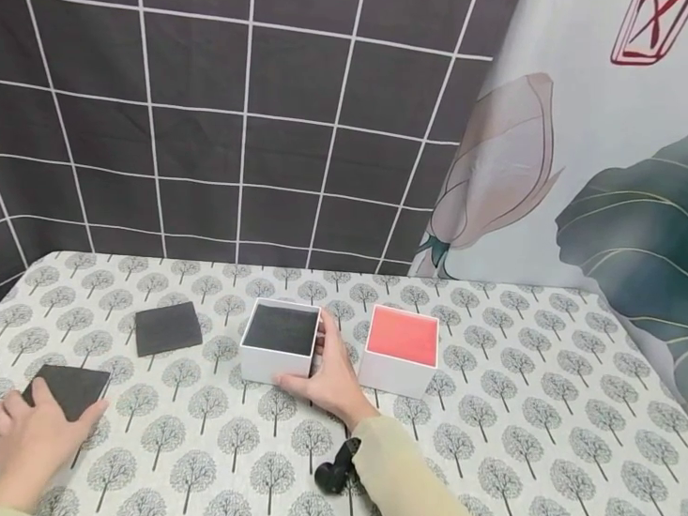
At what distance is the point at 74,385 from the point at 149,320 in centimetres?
13.6

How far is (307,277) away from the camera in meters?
0.771

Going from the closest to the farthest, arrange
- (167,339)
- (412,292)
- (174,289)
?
(167,339) < (174,289) < (412,292)

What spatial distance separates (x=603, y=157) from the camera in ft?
2.192

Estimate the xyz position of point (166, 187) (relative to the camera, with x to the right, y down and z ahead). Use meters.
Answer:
(-0.272, -0.119, 0.652)

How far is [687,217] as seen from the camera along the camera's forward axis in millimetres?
692

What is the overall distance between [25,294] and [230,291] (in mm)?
305

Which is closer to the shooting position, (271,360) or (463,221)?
(271,360)

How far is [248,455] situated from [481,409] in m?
0.309

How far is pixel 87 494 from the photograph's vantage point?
469 mm

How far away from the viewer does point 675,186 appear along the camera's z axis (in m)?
0.684

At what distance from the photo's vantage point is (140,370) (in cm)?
58.7

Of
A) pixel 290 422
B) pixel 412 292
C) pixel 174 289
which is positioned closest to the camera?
pixel 290 422

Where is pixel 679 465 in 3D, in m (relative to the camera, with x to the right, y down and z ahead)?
(0.411, 0.282, 0.598)

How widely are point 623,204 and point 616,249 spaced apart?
98mm

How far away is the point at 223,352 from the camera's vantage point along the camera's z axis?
2.063ft

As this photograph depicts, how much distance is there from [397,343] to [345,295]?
0.612 feet

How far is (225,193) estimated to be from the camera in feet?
2.201

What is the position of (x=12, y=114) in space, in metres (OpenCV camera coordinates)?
(-0.441, -0.212, 0.543)

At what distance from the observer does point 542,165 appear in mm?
657

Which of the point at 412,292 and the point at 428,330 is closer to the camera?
the point at 428,330

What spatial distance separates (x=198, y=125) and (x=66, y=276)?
354 millimetres

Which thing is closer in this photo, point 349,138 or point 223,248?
point 349,138
